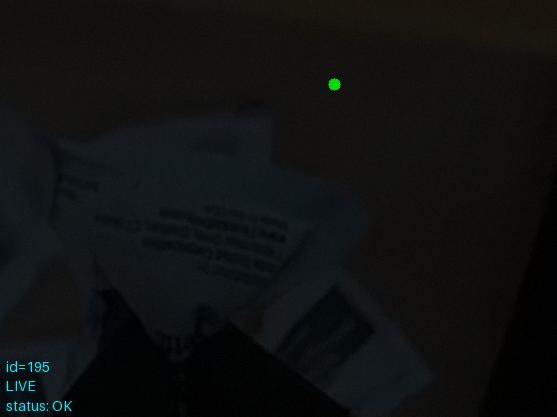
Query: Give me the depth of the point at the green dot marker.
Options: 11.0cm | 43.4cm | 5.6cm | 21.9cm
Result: 21.9cm
